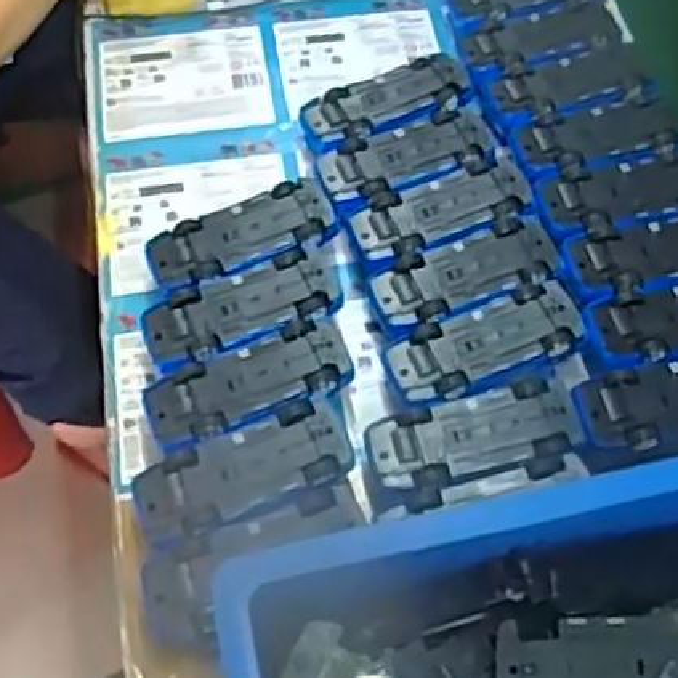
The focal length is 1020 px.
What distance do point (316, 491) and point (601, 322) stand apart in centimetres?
21.6

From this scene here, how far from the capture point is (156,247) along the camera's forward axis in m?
0.69

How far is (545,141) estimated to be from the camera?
73.9cm

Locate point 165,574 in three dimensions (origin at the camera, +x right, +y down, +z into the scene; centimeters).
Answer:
(-9.9, 13.4, 59.3)

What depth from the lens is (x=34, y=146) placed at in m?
1.42

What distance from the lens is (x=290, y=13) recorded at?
33.84 inches

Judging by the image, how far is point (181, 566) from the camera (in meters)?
0.59

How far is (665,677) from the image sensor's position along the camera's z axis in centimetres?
52.6

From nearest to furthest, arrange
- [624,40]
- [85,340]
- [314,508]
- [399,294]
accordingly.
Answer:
[314,508]
[399,294]
[624,40]
[85,340]

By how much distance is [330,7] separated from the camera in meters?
0.86

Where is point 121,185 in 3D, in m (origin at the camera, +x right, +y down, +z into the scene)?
(-0.165, -0.116, 0.766)

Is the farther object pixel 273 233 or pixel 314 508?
pixel 273 233

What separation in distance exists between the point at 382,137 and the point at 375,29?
15.9cm

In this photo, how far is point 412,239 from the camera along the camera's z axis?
695 mm

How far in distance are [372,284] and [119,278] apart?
0.609 ft

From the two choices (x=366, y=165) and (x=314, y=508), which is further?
(x=366, y=165)

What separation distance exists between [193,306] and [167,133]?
0.19 metres

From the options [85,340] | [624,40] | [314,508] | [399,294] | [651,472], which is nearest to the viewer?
[651,472]

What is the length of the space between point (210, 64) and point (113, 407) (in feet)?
1.02

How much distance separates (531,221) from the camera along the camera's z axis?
702 mm

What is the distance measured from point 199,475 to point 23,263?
436 mm

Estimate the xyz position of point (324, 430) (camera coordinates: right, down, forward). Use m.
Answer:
(-0.009, 0.055, 0.628)
